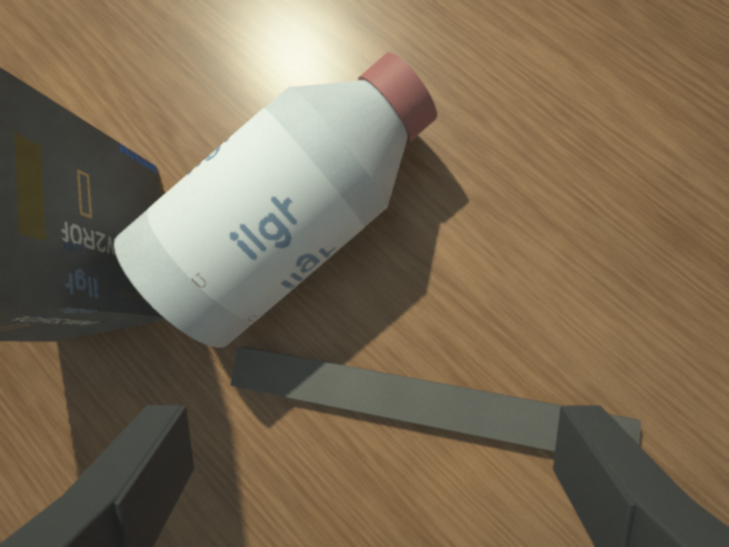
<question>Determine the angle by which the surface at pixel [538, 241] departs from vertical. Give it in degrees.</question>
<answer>90</answer>
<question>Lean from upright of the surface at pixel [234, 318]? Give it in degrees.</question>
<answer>18</answer>
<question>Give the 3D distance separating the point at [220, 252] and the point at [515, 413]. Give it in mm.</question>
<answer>119</answer>
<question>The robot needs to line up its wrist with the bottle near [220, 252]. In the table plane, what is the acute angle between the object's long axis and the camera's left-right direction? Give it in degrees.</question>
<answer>40</answer>
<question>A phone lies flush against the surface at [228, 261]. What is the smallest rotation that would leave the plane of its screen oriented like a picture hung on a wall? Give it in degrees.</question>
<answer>57</answer>
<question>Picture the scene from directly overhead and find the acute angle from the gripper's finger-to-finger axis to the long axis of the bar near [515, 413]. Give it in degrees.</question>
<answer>10</answer>
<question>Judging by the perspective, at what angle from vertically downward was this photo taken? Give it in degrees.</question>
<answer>13</answer>
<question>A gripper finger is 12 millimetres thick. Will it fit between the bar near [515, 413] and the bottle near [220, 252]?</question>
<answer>No</answer>
